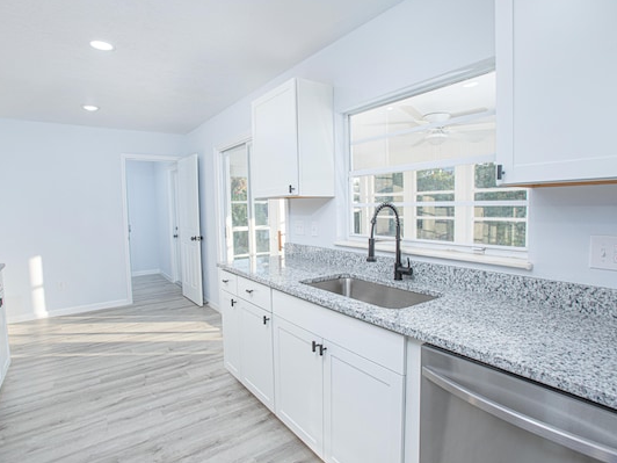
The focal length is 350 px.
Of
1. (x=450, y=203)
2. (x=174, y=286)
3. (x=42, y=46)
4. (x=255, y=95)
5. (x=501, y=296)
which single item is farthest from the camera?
(x=174, y=286)

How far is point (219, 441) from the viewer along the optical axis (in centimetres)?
202

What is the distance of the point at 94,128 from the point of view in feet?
14.9

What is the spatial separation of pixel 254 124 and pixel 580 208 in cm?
219

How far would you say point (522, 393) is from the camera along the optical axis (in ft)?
3.15

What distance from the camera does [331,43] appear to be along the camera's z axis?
2.47 meters

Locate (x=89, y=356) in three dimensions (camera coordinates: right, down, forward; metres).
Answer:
(-2.00, 1.15, 3.18)

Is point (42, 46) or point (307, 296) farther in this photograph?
point (42, 46)

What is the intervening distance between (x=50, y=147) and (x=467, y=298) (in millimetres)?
4925

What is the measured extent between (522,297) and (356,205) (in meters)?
1.22

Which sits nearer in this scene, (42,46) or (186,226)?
(42,46)

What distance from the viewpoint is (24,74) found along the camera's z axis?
9.09 feet

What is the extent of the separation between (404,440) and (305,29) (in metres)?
2.31

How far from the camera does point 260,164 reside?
9.09 feet

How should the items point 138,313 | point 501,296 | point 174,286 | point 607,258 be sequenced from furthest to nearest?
1. point 174,286
2. point 138,313
3. point 501,296
4. point 607,258

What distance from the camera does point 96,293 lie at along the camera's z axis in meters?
4.66

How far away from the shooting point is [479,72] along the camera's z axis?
68.2 inches

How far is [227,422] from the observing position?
7.21 feet

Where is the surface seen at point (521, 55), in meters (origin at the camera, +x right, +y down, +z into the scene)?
(0.71, -0.59, 1.20)

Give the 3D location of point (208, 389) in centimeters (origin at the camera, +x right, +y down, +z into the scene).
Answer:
(-74, 117, 259)

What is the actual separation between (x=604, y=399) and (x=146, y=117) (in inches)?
180

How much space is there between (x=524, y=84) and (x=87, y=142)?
4926mm

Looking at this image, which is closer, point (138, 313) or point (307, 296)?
point (307, 296)
